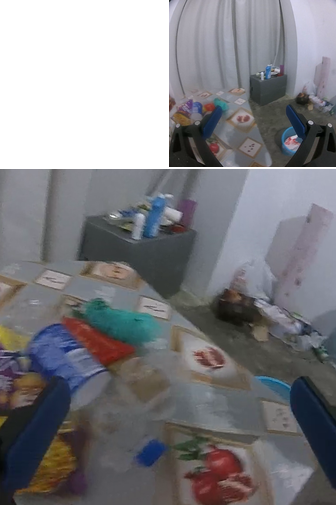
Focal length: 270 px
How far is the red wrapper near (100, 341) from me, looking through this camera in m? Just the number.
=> 0.375
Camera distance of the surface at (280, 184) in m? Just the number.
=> 1.342
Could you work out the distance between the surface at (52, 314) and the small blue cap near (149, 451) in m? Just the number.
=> 0.282
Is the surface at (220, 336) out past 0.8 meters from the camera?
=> Yep.
